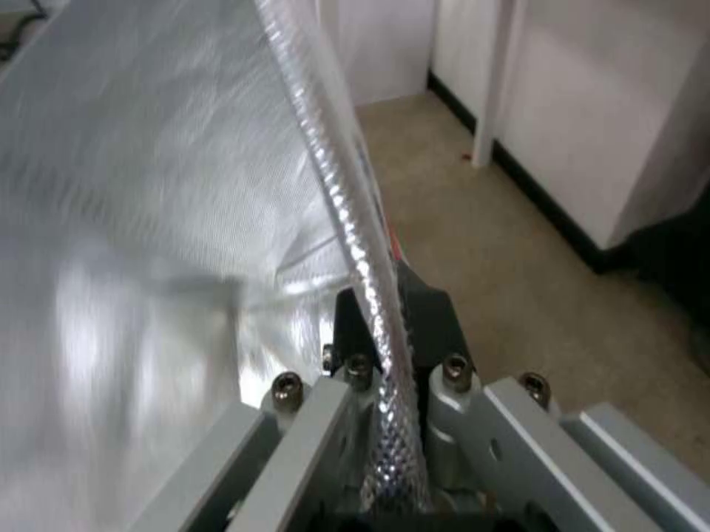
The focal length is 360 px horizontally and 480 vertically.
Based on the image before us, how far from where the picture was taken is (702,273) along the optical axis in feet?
2.68

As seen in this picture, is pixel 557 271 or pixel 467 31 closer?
pixel 557 271

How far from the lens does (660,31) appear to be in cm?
68.3

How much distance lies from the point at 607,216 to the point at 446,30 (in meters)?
0.80

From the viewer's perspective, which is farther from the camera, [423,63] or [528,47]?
[423,63]

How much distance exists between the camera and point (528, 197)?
1092 mm

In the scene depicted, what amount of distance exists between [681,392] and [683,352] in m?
0.09

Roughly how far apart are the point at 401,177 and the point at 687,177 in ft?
2.38

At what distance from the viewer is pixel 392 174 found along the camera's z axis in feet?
3.87

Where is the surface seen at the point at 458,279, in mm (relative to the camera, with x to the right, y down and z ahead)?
(258, 25, 916)

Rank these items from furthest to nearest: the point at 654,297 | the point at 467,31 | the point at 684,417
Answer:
the point at 467,31 > the point at 654,297 > the point at 684,417

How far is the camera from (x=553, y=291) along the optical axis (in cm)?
88.9

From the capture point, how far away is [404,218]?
1056 mm

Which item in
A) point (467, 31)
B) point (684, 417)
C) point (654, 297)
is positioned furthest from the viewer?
point (467, 31)

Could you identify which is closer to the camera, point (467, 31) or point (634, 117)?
point (634, 117)

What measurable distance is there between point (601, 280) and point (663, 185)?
0.21m

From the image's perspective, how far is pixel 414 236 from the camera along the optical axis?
101.4 centimetres

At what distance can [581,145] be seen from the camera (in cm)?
89.2

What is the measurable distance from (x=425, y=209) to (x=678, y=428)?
681mm

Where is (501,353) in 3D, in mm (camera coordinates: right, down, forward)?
(318, 144, 789)

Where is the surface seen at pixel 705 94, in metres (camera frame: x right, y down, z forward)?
(0.694, -0.259, 0.701)

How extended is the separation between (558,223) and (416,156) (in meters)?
0.47

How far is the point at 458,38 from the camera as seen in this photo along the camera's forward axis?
1279mm
